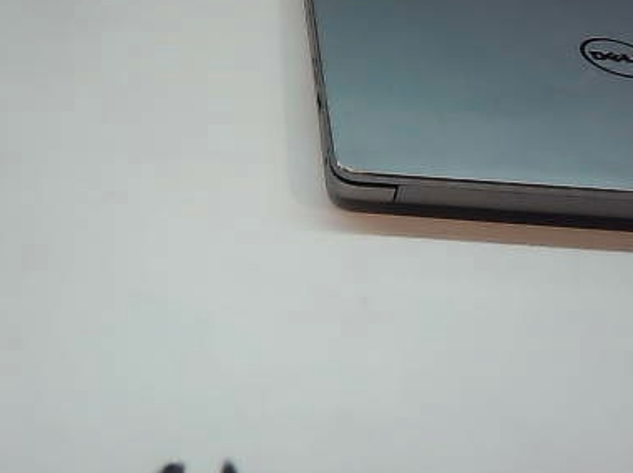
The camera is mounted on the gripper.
What is the distance between the camera and the lid at (527, 75) (millimetres)? Digits only.
379
Tell me how far into the scene the spot at pixel (181, 126) sits, measured from the camera. Report lengths in millimetres. Digits only.
343
What's the distance between the spot at pixel (396, 351) and the lid at (527, 75) (millimetres)? Digits only.
181
Can you tell how far the spot at pixel (324, 65) is from the camera (millimetres)? Digits only.
358
How far does the camera sit from the spot at pixel (396, 351) (millimetres)? Digits only.
269
